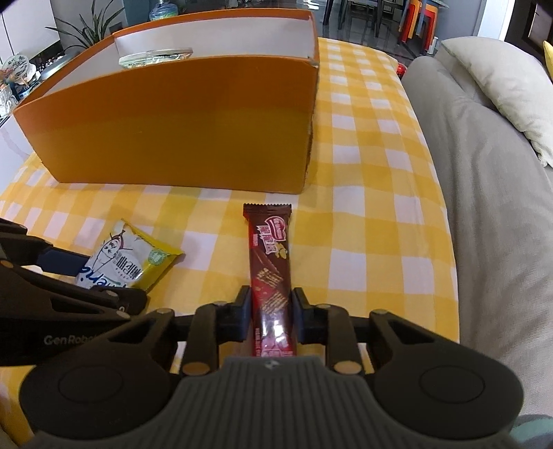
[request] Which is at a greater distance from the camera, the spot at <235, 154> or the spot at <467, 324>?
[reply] the spot at <467, 324>
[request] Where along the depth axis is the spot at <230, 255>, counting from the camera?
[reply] around 0.182 m
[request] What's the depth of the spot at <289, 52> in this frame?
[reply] around 0.278 m
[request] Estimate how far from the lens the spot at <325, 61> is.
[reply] around 0.385 m
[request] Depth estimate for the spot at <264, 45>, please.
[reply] around 0.272 m
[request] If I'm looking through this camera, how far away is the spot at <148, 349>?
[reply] around 0.060 m
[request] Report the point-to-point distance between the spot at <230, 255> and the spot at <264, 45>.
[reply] around 0.276 m
